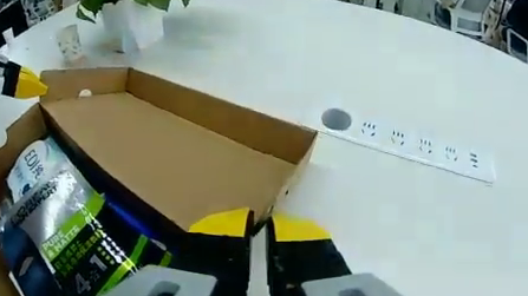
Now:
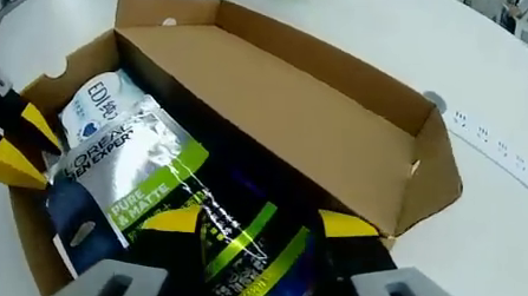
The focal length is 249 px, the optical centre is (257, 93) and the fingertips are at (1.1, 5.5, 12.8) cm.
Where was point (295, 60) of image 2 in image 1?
[190, 116]
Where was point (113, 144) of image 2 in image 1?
[42, 197]
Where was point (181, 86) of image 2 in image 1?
[87, 155]
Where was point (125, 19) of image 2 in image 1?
[48, 95]
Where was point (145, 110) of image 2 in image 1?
[64, 170]
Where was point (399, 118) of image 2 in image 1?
[281, 152]
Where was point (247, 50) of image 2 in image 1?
[150, 112]
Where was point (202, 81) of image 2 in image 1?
[105, 149]
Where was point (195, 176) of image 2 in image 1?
[95, 219]
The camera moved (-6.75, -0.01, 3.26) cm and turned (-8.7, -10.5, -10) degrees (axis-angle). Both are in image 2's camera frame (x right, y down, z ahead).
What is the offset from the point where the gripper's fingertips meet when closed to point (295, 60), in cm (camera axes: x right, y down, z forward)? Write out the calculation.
In image 1: (190, 116)
Lens distortion: small
Without the rotation = (190, 116) rotated by (8.7, 10.5, 10) degrees = (237, 70)
Shift in x = 237 − 295 = -58 px
Pixels from centre = 237 − 257 = -20 px
Depth = (focal length × move right − pixels from centre × move ahead) / shift = (249 × (-6.75) − (-20) × 3.26) / (-58) = (-1680.75 − (-65.2)) / (-58) = -1615.55 / (-58) = 27.9 cm
Right of the camera ≈ 4.4 cm
Down from the camera ≈ -3.8 cm
From the fingertips = (right, down, depth) − fingertips = (4.4, -3.8, 27.9) − (1.1, 5.5, 12.8) = (3.3, -9.3, 15.1) cm
Between the fingers? no
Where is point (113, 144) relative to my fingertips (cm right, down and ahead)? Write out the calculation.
In image 1: (42, 197)
Lens distortion: too large to triangulate
Depth ≈ 15.2 cm
Right of the camera ≈ -10.1 cm
Down from the camera ≈ 3.6 cm
From the fingertips = (right, down, depth) − fingertips = (-10.1, 3.6, 15.2) − (1.1, 5.5, 12.8) = (-11.2, -1.9, 2.4) cm
Between the fingers? no
